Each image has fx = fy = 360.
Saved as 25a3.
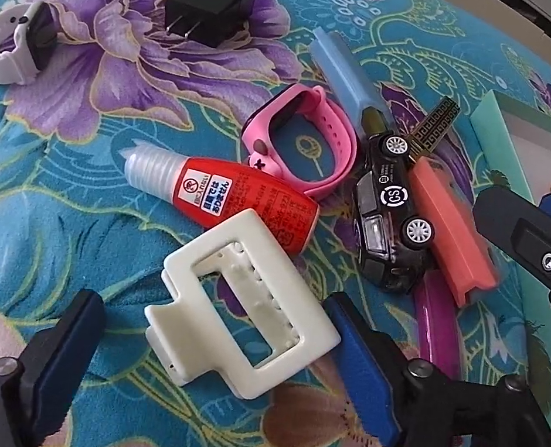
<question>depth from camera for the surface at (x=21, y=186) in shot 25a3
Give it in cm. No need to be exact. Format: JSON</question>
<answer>{"estimate_cm": 12}</answer>
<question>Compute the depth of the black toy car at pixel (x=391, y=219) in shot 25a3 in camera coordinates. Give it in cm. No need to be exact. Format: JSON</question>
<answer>{"estimate_cm": 13}</answer>
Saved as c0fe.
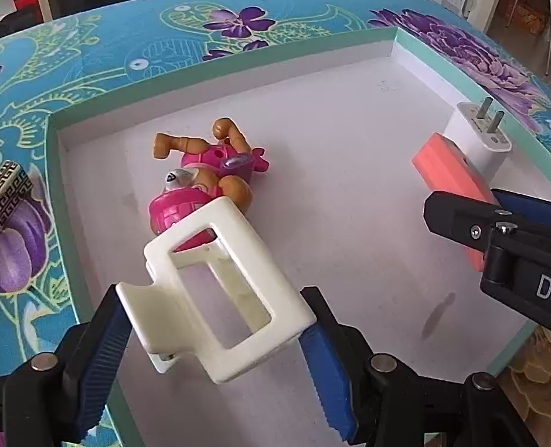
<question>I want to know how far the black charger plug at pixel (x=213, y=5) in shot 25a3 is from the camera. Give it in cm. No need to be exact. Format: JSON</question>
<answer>{"estimate_cm": 18}</answer>
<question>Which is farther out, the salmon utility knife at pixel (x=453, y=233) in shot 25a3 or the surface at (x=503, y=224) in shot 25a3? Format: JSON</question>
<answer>{"estimate": "salmon utility knife at pixel (x=453, y=233) in shot 25a3"}</answer>
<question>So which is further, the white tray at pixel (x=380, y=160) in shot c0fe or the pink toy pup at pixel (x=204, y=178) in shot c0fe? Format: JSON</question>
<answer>{"estimate": "white tray"}</answer>
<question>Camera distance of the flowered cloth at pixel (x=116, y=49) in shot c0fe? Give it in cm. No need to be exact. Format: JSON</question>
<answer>{"estimate_cm": 25}</answer>
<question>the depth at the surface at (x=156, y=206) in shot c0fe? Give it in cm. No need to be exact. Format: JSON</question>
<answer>{"estimate_cm": 14}</answer>
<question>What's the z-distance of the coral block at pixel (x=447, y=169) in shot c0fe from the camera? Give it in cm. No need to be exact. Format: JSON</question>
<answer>{"estimate_cm": 15}</answer>
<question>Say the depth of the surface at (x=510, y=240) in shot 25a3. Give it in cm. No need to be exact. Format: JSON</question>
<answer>{"estimate_cm": 10}</answer>
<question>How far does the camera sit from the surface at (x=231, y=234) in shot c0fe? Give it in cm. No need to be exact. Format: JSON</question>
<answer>{"estimate_cm": 11}</answer>
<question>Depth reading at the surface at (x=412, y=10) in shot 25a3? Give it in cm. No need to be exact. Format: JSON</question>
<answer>{"estimate_cm": 28}</answer>
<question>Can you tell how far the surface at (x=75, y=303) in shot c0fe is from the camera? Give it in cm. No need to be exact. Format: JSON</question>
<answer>{"estimate_cm": 12}</answer>
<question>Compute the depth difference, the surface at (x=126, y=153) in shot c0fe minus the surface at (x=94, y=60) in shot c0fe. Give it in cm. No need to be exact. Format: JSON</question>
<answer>{"estimate_cm": -5}</answer>
